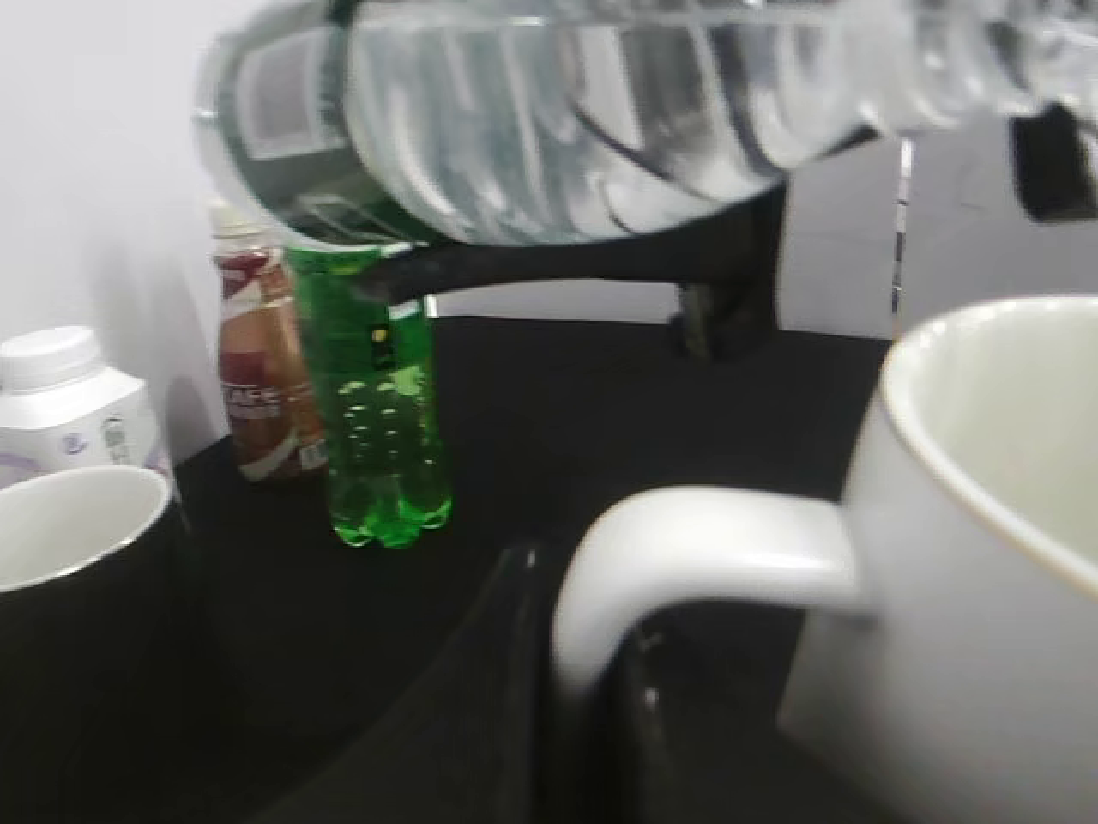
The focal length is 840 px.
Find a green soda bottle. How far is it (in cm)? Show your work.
Position in the image: (368, 351)
Edge pixels: (320, 402), (434, 383)
Size in pixels = √((434 − 320)² + (402 − 383)²) = 116 px
Physical size ≈ 5.3 cm
Distance = focal length × physical size / size in pixels = 840 × 5.3 / 116 = 38.4 cm
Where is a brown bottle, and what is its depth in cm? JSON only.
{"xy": [261, 361], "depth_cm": 45.6}
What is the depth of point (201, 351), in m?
0.534
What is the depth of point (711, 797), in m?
0.066
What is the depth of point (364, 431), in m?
0.394
